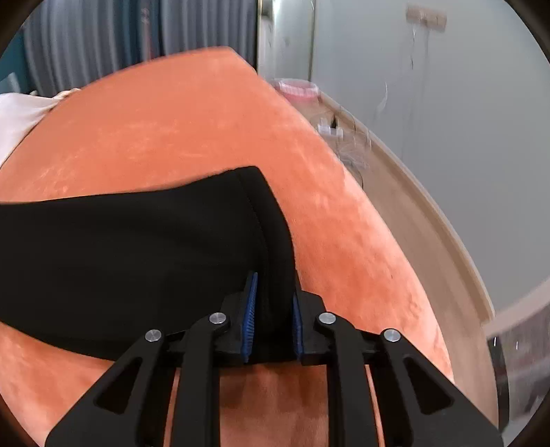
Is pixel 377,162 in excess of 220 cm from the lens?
No
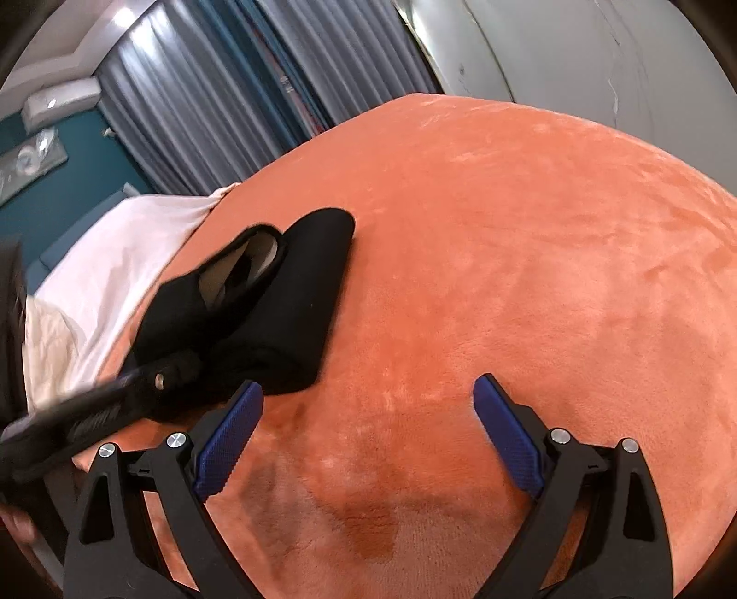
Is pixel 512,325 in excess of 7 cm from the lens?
Yes
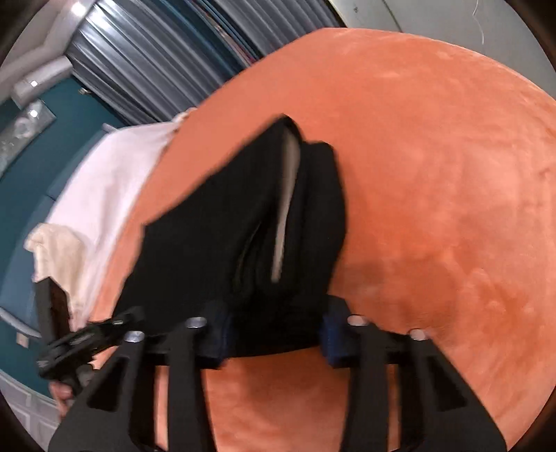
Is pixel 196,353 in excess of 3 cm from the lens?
Yes
